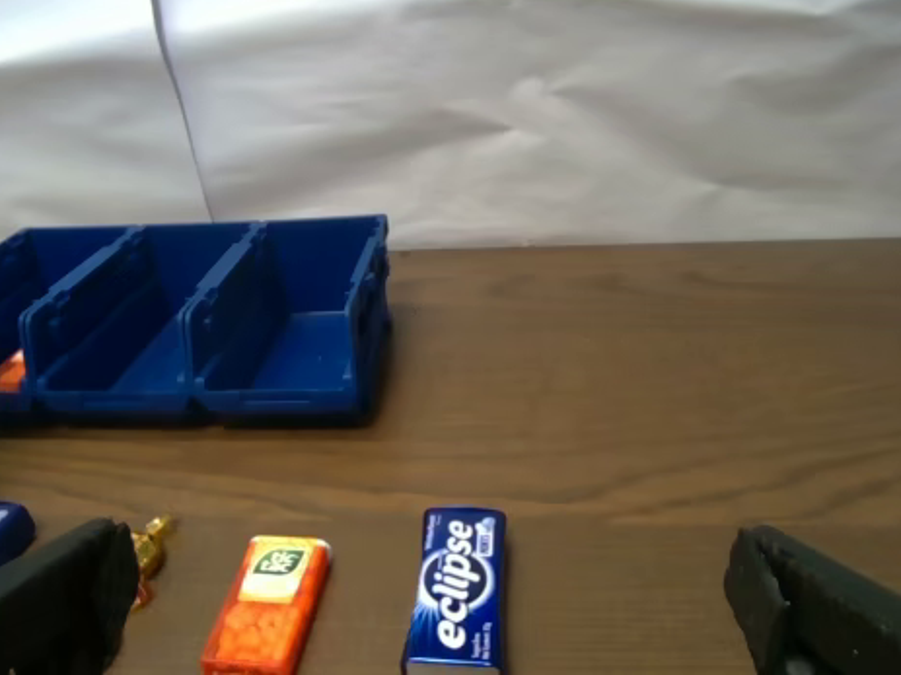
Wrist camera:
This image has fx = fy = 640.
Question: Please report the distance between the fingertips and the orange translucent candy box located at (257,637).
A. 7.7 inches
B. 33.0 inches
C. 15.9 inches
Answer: A

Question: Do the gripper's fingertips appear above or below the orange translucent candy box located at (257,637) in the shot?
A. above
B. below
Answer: A

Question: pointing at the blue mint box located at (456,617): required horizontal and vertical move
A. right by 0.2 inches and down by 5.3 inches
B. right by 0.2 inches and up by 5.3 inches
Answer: A

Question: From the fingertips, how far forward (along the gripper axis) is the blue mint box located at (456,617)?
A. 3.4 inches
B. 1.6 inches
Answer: A

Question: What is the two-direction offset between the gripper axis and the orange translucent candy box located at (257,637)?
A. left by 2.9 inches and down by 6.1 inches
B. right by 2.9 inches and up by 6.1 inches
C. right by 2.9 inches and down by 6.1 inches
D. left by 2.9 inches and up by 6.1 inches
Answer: A

